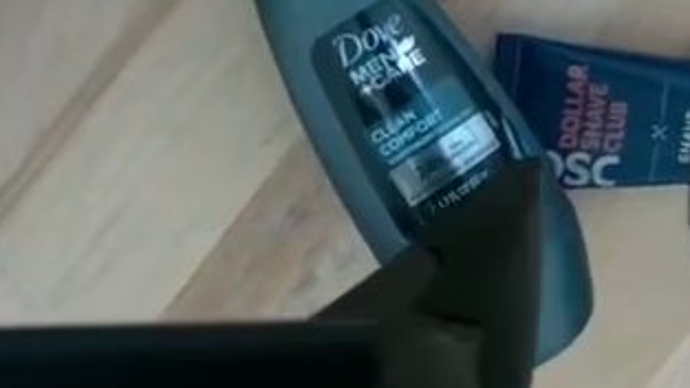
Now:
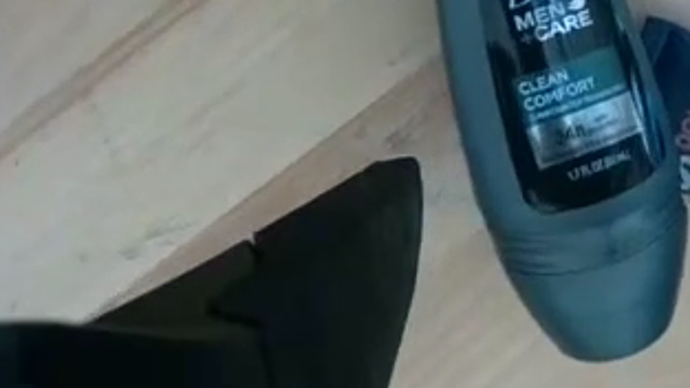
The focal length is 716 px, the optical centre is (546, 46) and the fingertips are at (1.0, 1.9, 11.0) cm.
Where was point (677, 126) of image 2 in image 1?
[554, 128]
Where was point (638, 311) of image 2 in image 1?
[558, 307]
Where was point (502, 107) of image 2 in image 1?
[361, 159]
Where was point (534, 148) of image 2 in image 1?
[401, 189]
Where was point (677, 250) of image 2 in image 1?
[576, 244]
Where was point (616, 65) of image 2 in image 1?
[460, 91]
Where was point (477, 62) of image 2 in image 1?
[329, 124]
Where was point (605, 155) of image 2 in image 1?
[469, 177]
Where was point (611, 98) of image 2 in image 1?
[462, 123]
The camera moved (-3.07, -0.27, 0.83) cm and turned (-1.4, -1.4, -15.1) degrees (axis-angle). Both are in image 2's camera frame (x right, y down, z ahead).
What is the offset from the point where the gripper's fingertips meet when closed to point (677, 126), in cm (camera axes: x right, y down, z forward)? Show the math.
In image 1: (554, 128)
Lens distortion: small
Corrected for the turn = (554, 128) rotated by (1.4, 1.4, 15.1) degrees = (552, 112)
Parallax in x = 552 − 677 = -125 px
Pixels from centre = 552 − 546 = 6 px
Depth = (focal length × move right − pixels from centre × move ahead) ÷ parallax = (716 × (-3.07) − 6 × 0.83) ÷ (-125) = (-2198.12 − 4.98) ÷ (-125) = -2203.1 ÷ (-125) = 17.6 cm
Right of the camera = (x − centre x) × depth ÷ focal length = (677 − 546) × 17.6 ÷ 716 = 3.2 cm
Down from the camera = (y − centre y) × depth ÷ focal length = (126 − 46) × 17.6 ÷ 716 = 2.0 cm
Offset = (right, down, depth) − fingertips = (3.2, 2.0, 17.6) − (1.0, 1.9, 11.0) = (2.2, 0.1, 6.6) cm
Would the fingertips close on that exact spot? no
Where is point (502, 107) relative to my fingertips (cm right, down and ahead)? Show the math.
In image 1: (361, 159)
Lens distortion: small
Corrected for the turn = (361, 159) rotated by (1.4, 1.4, 15.1) degrees = (359, 91)
Parallax in x = 359 − 502 = -143 px
Pixels from centre = 359 − 546 = -187 px
Depth = (focal length × move right − pixels from centre × move ahead) ÷ parallax = (716 × (-3.07) − (-187) × 0.83) ÷ (-143) = (-2198.12 − (-155.21)) ÷ (-143) = -2042.91 ÷ (-143) = 14.3 cm
Right of the camera = (x − centre x) × depth ÷ focal length = (502 − 546) × 14.3 ÷ 716 = -0.9 cm
Down from the camera = (y − centre y) × depth ÷ focal length = (107 − 46) × 14.3 ÷ 716 = 1.2 cm
Offset = (right, down, depth) − fingertips = (-0.9, 1.2, 14.3) − (1.0, 1.9, 11.0) = (-1.9, -0.7, 3.3) cm
Would the fingertips close on that exact spot? no
